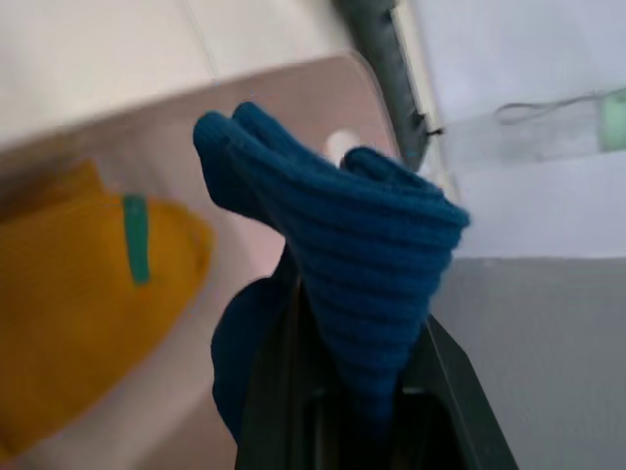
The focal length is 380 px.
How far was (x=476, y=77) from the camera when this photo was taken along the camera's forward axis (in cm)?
52.8

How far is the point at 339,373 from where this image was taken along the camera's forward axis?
2.38 inches

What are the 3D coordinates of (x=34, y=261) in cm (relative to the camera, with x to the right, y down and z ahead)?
(-9.8, 0.9, 13.3)

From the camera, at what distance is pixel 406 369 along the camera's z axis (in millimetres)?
60

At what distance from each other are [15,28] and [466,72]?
20.57 inches

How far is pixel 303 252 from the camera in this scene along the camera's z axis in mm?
61

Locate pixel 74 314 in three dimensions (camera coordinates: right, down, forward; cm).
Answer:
(-9.0, 3.0, 14.4)

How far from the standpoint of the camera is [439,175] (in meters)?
0.54

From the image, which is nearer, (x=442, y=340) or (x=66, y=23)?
(x=442, y=340)

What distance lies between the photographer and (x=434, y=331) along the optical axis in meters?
0.07

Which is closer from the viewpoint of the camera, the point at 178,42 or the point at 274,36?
the point at 178,42

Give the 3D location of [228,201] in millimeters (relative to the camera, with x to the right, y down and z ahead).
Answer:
(-21, -9, 98)

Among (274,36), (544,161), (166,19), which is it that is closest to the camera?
(166,19)

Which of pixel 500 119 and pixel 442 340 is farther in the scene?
pixel 500 119

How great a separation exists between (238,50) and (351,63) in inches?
4.28

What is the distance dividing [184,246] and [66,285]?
0.160ft

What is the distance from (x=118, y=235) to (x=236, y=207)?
0.08m

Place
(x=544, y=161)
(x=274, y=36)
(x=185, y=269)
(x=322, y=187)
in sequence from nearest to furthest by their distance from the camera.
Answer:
1. (x=322, y=187)
2. (x=185, y=269)
3. (x=274, y=36)
4. (x=544, y=161)

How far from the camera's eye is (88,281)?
146mm

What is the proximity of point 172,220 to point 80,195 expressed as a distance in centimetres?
5.3

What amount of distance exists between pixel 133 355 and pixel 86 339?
2.2 centimetres

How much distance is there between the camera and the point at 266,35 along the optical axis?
0.973ft

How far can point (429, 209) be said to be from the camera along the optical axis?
0.181 feet
